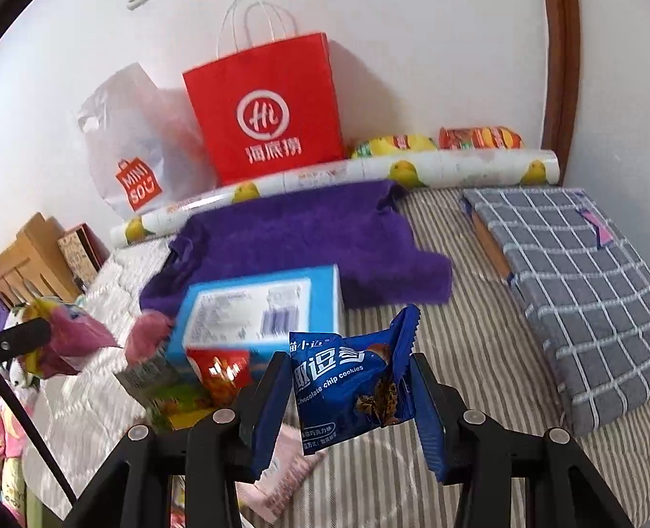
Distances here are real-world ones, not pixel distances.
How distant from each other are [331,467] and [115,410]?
25.6cm

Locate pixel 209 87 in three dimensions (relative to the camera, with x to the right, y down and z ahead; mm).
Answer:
(-188, -281, 387)

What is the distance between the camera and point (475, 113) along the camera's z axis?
498 mm

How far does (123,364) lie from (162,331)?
130 mm

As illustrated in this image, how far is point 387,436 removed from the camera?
0.643ft

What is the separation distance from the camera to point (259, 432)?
0.221 ft

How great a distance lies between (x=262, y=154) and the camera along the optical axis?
0.473m

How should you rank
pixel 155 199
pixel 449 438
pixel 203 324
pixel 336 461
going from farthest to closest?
1. pixel 155 199
2. pixel 203 324
3. pixel 336 461
4. pixel 449 438

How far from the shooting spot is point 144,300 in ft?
1.051

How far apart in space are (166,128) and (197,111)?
0.072 m

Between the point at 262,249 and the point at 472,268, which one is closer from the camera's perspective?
the point at 472,268

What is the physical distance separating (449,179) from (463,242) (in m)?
0.137

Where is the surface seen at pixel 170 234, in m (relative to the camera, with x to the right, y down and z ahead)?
(-0.292, -0.059, 0.507)

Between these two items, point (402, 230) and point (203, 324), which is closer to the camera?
point (203, 324)

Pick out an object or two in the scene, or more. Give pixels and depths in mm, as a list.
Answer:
- blue box (257, 312): 240 mm
- blue cookie packet (353, 380): 101 mm

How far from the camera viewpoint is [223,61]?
360 millimetres

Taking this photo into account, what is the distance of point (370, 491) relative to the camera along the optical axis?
0.166 m

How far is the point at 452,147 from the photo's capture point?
48.2cm
